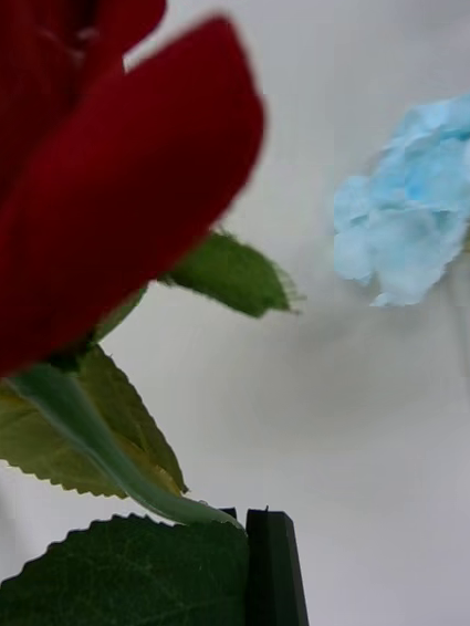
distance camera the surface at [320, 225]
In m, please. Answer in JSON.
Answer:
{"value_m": 0.284}
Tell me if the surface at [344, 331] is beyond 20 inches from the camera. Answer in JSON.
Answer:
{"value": false}
